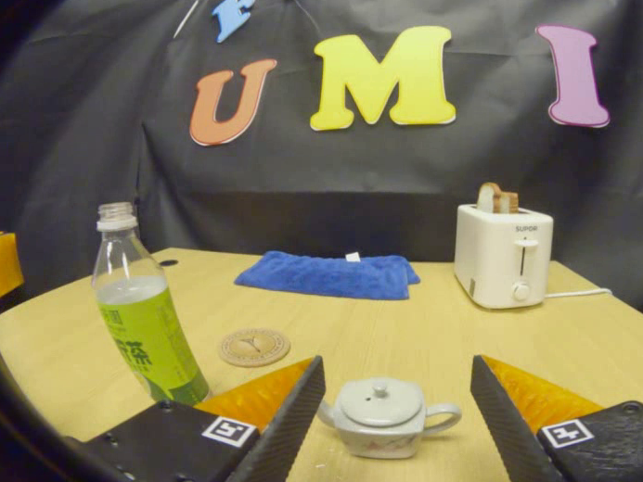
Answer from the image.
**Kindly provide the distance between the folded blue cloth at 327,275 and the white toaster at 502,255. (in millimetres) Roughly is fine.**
324 millimetres.

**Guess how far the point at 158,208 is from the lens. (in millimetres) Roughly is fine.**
1055 millimetres.

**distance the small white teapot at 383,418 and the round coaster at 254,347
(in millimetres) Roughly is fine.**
232 millimetres.

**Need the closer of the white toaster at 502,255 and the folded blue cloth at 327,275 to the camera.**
The white toaster.

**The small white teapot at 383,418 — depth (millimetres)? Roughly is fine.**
146 millimetres.

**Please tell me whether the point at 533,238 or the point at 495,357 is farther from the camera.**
The point at 533,238.

